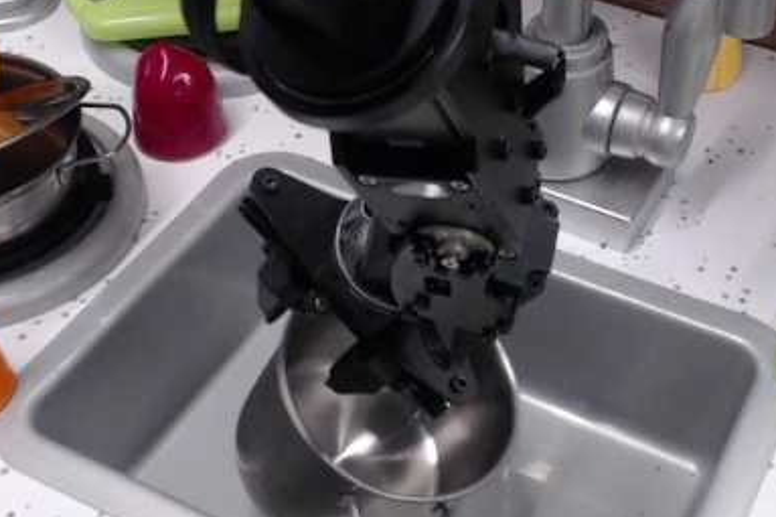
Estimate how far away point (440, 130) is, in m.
0.26
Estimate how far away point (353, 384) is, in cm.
43.6
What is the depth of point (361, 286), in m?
0.36
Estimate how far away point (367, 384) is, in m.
0.42
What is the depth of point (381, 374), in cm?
41.5
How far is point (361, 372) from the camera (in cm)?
42.0
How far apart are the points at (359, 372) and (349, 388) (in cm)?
2.5
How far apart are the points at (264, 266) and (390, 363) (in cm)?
5.4
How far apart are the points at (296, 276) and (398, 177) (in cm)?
15.2
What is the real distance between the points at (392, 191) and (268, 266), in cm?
14.5
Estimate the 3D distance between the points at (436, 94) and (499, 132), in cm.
4.2
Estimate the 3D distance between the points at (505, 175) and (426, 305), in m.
0.07
